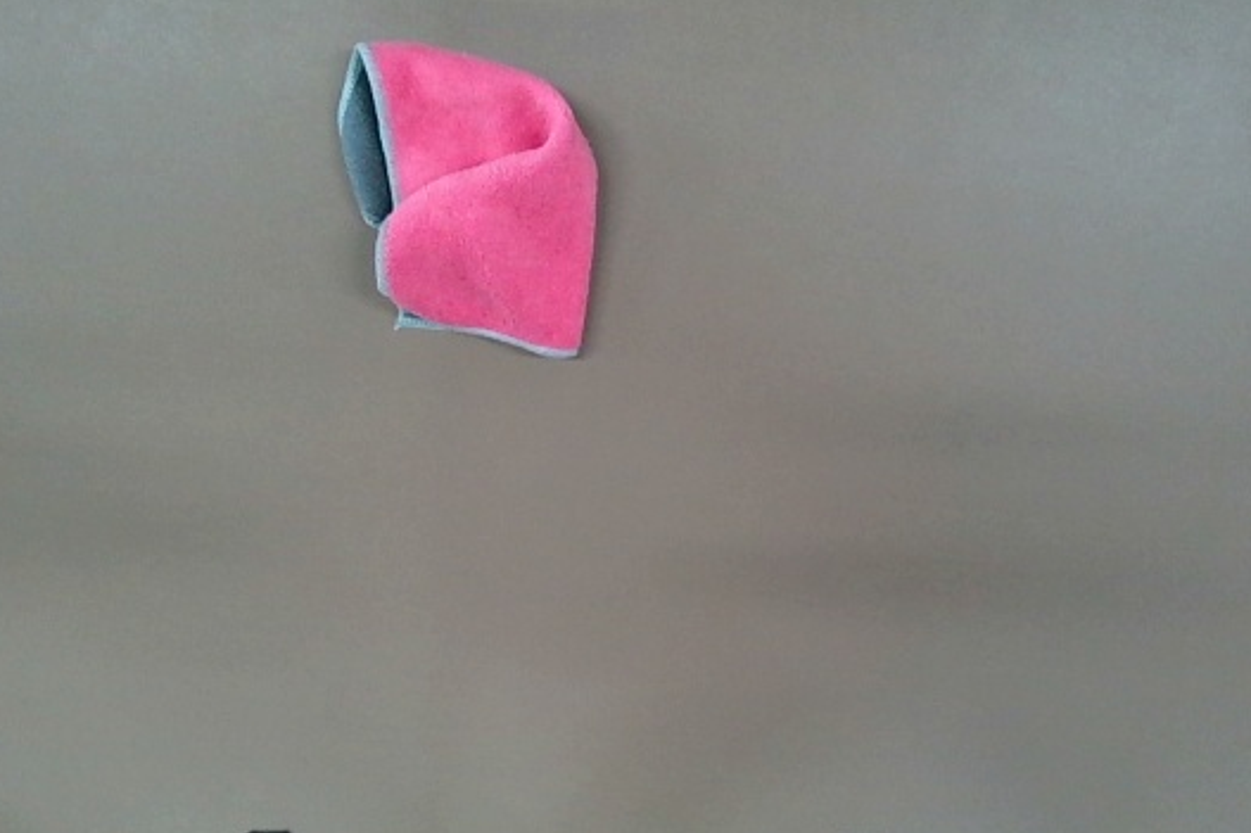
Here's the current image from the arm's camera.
The towel — how wide is it in reality? Roughly is fine.
5 in
Depth to the towel, please. Roughly is fine.
20 in
